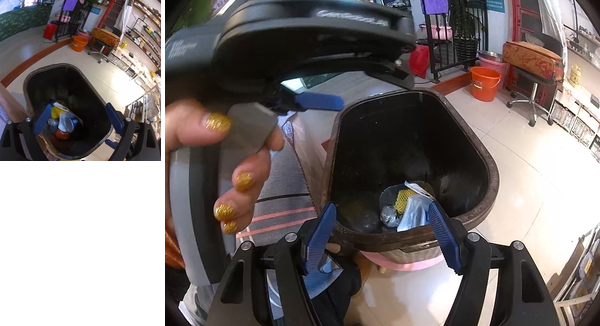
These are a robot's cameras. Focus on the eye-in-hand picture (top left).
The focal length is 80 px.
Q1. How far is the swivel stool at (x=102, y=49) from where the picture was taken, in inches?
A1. Roughly 55.8 in.

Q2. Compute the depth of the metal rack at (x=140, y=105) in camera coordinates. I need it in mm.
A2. Roughly 678 mm.

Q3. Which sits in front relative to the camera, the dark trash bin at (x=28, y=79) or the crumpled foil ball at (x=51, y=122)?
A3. The dark trash bin.

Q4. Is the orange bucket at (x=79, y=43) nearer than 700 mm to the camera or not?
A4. No.

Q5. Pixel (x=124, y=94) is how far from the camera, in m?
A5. Roughly 1.149 m.

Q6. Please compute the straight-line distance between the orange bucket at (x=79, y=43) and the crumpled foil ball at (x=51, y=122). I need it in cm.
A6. Roughly 129.3 cm.

